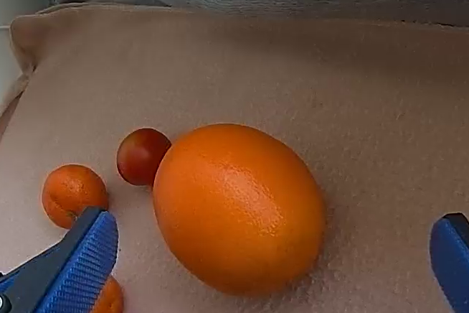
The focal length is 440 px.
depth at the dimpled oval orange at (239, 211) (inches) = 6
